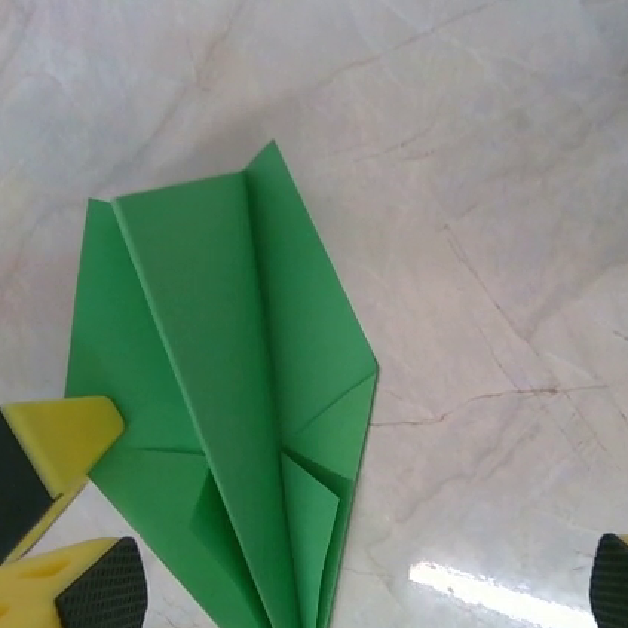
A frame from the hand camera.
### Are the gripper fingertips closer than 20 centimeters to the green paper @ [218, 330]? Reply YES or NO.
YES

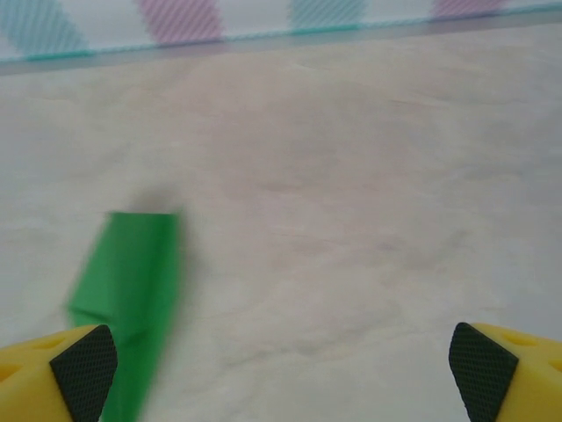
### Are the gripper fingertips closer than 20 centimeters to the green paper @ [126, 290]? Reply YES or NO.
NO

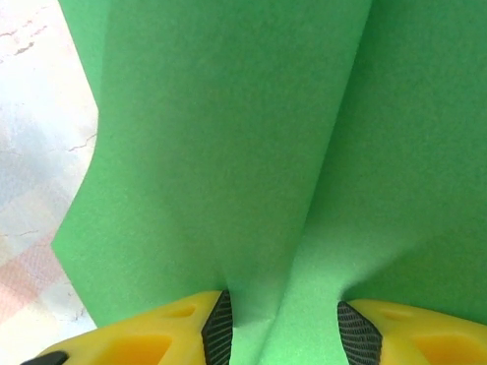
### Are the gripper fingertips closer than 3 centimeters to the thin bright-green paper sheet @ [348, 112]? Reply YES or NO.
NO

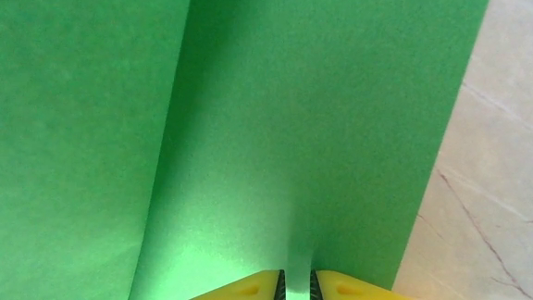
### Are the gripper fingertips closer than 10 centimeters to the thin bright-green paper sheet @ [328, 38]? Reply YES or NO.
YES

